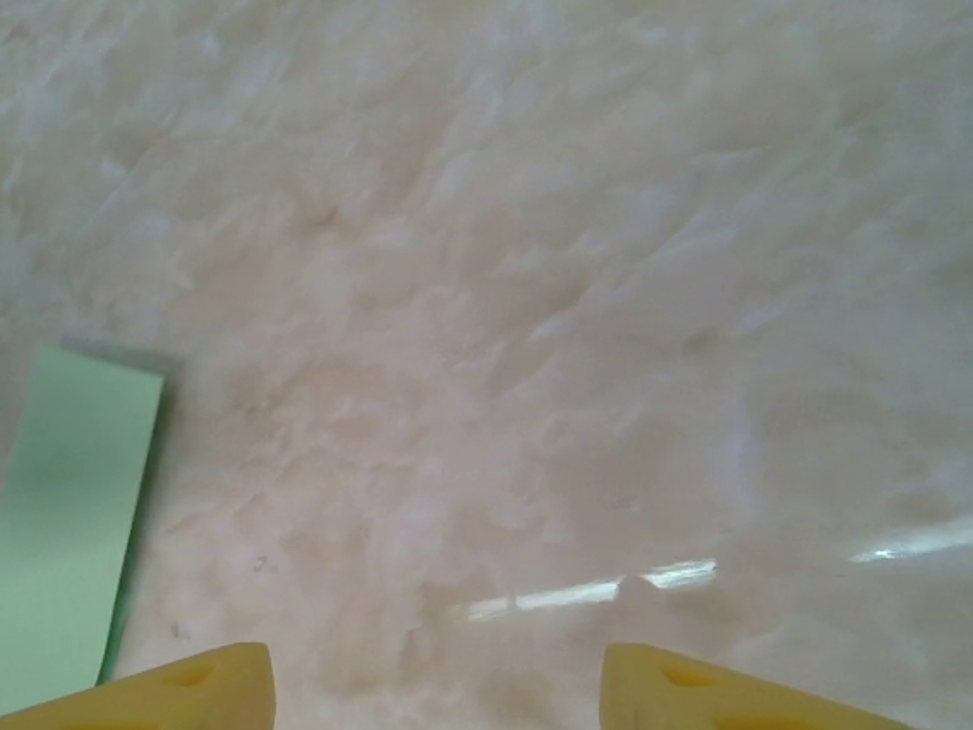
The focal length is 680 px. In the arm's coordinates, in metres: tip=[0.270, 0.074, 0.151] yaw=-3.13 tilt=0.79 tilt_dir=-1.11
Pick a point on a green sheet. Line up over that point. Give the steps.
Green sheet: at (43, 610)
Going straight down, the gripper lands at: (608, 622)
Gap right in the image: about -0.266 m
Gap up in the image: about 0.001 m
Image right, in the arm's axes = (cos(yaw), sin(yaw)) = (cos(-3.13), sin(-3.13)) = (-1.000, -0.012)
Image up, in the arm's axes = (-sin(yaw), cos(yaw)) = (0.012, -1.000)
Move = gap right * image right + gap up * image up = -0.266 * (-1.000, -0.012) + 0.001 * (0.012, -1.000) = (0.266, 0.002) m
New position = tip + move = (0.270, 0.074) + (0.266, 0.002) = (0.536, 0.076) m
Length of the move = sqrt(0.266^2 + 0.002^2) = 0.266 m
Lined up to begin with (within 0.02 m)? 0.266 >= 0.02, so no
